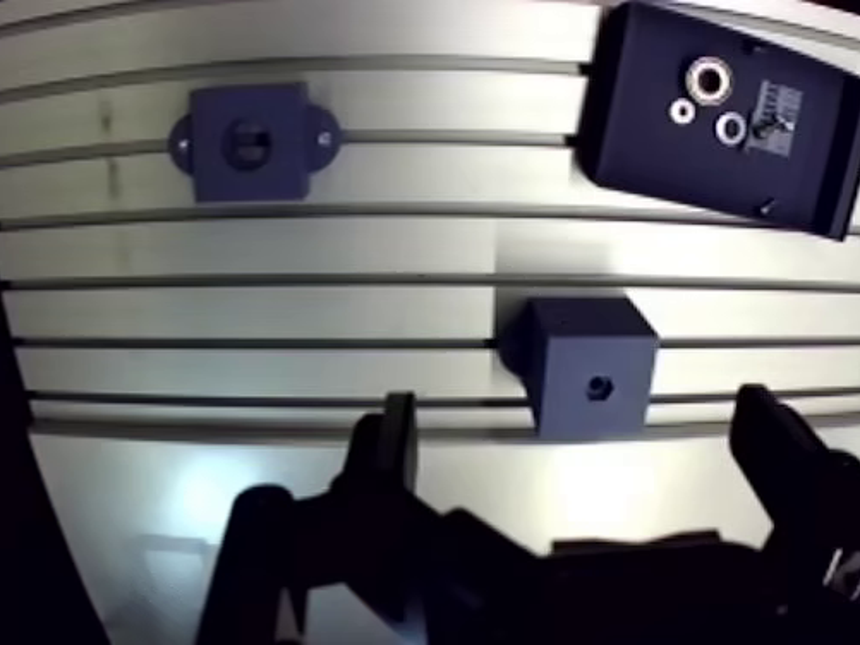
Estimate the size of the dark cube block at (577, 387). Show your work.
Real size: about 9.9 cm
Opposite edges: (577, 297), (577, 440)
Size in pixels = 440 - 297 = 143 px
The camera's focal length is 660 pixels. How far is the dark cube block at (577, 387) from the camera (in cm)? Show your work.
Depth = focal length * real size / size in pixels = 660 * 9.9 / 143 = 45.7 cm
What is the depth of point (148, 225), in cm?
43.1
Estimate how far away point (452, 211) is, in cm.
45.0
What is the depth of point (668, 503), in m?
0.548
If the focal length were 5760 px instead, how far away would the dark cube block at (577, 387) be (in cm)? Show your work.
Depth = focal length * real size / size in pixels = 5760 * 9.9 / 143 = 398.8 cm
